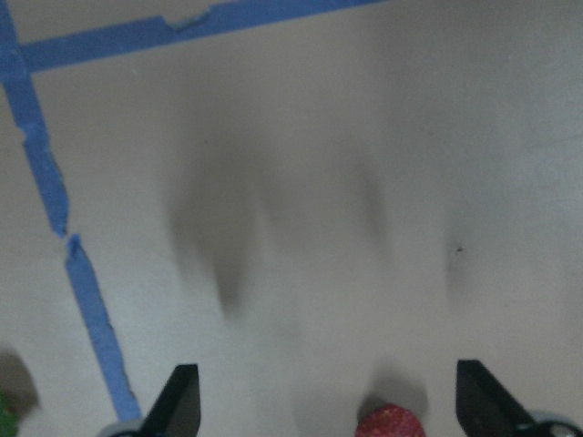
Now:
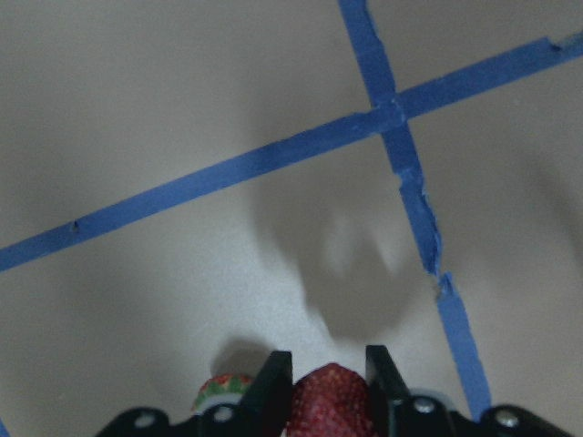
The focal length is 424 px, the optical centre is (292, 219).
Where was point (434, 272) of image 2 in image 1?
[61, 232]
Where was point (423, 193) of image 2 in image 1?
[48, 150]
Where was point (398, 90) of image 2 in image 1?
[19, 42]
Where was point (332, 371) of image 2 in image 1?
out of view
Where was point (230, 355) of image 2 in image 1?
out of view
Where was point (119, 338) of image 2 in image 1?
out of view
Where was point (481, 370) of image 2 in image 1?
[113, 335]
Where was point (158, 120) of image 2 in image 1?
out of view
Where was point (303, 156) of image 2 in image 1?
out of view
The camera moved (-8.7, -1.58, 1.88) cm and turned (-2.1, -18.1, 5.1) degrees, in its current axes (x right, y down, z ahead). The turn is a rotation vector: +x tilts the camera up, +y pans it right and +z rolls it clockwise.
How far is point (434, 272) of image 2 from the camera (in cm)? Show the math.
In image 1: (61, 232)
Lens distortion: small
Without the rotation = (61, 232) rotated by (2.1, 18.1, -5.1) degrees = (215, 228)
Parallax in x = 215 - 434 = -219 px
Pixels from centre = 215 - 292 = -77 px
Depth = (focal length × move right - pixels from centre × move ahead) / parallax = (424 × (-8.7) - (-77) × 1.88) / (-219) = (-3688.8 - (-144.76)) / (-219) = -3544.04 / (-219) = 16.2 cm
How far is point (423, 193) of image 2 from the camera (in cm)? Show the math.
In image 1: (48, 150)
Lens distortion: small
Without the rotation = (48, 150) rotated by (2.1, 18.1, -5.1) degrees = (197, 157)
Parallax in x = 197 - 423 = -226 px
Pixels from centre = 197 - 292 = -95 px
Depth = (focal length × move right - pixels from centre × move ahead) / parallax = (424 × (-8.7) - (-95) × 1.88) / (-226) = (-3688.8 - (-178.6)) / (-226) = -3510.2 / (-226) = 15.5 cm
